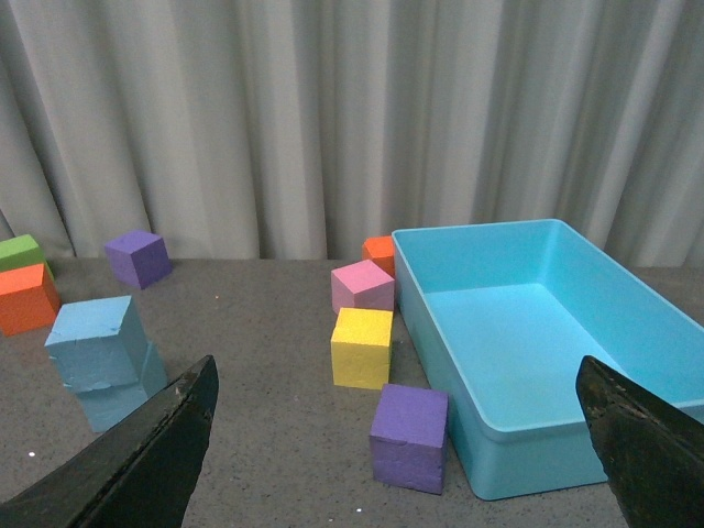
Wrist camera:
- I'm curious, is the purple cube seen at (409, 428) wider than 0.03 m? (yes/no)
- Yes
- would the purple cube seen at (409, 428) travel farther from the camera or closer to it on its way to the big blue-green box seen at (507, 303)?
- Farther
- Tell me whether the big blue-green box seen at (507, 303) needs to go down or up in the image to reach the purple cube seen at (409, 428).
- Down
